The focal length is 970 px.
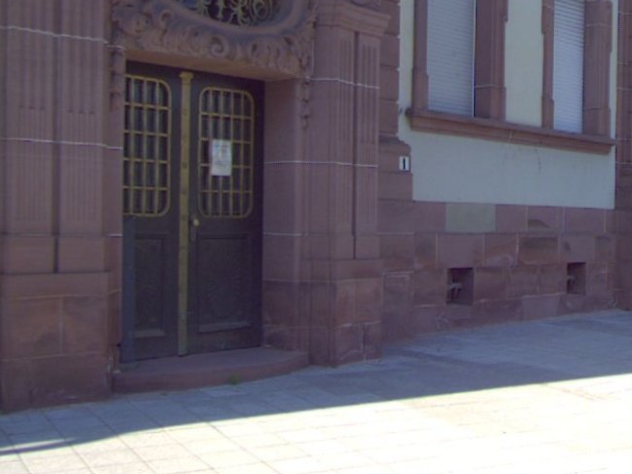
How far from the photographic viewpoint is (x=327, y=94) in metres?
8.72

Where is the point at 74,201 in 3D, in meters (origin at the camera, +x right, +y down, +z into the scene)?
(-1.67, -0.24, 7.07)

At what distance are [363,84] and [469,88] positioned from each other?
3.12 metres

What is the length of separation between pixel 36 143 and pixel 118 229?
36.1 inches

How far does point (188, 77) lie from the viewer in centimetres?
839

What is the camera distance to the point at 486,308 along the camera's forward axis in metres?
11.6

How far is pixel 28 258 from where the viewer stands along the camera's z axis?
6857 mm

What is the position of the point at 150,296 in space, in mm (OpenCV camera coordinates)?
(-1332, 465, 8217)

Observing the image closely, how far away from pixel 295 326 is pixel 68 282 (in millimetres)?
2346

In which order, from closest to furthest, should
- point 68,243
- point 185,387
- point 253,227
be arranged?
point 68,243 → point 185,387 → point 253,227

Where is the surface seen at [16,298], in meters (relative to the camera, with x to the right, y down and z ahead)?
(-1.97, 0.40, 6.77)

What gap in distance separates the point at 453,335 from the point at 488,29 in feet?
12.2

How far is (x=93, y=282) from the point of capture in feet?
23.3

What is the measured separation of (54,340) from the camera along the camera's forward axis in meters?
6.97

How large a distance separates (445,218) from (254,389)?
4261 millimetres

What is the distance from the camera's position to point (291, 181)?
8.72 metres

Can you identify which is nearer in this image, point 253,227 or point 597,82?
point 253,227

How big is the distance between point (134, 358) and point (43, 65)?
2.37 meters

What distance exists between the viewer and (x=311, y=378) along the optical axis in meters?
7.96

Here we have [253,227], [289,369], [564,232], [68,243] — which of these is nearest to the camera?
[68,243]

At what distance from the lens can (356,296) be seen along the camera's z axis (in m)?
8.96

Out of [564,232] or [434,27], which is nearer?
[434,27]

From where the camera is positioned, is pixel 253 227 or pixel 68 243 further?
pixel 253 227
